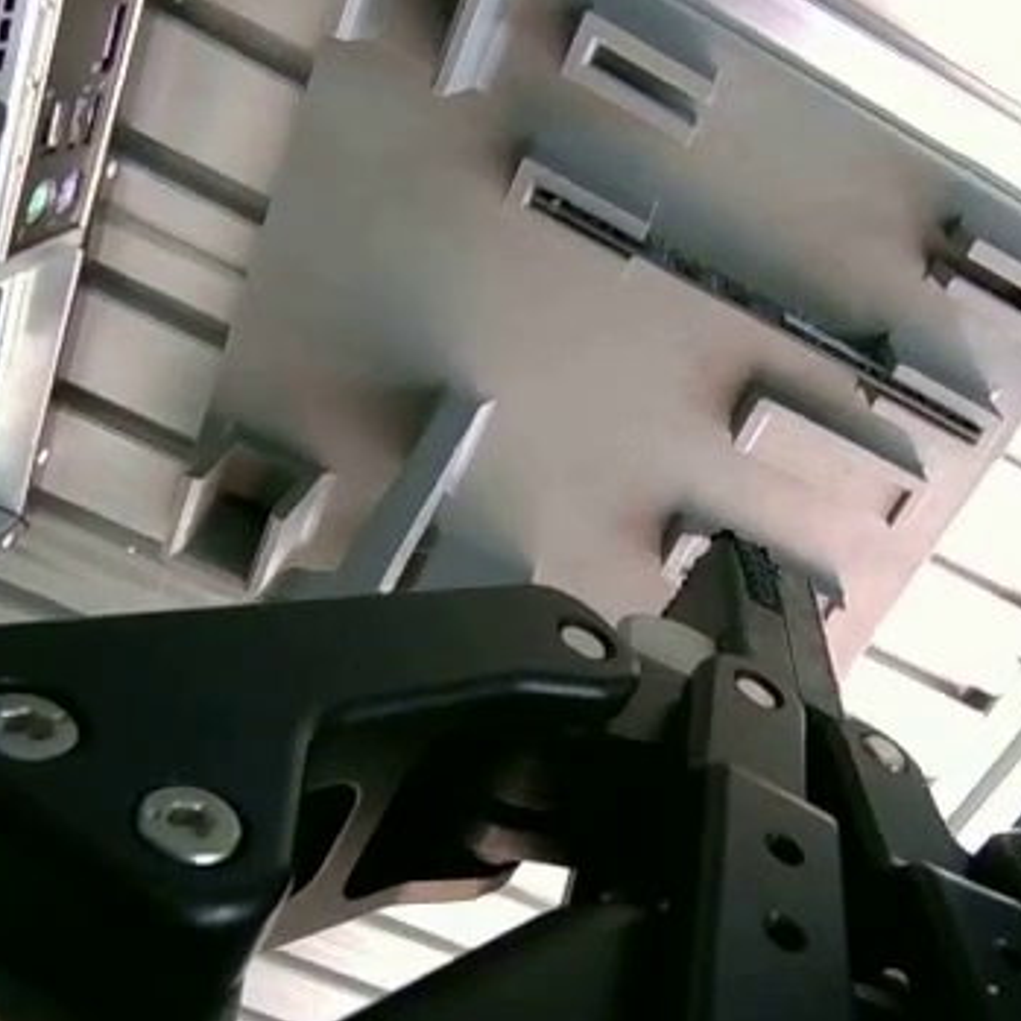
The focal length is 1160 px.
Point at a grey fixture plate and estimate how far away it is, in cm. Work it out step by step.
Position in the image: (408, 282)
Opposite edges: (274, 214), (1006, 442)
Span in pixels = sqrt((1006 - 274)^2 + (442 - 214)^2) = 767 px
Physical span: about 21.2 cm
Distance = focal length * physical span / span in pixels = 1160 * 21.2 / 767 = 32.1 cm
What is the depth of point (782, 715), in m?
0.12
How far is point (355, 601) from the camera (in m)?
0.11
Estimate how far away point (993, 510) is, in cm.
36.2
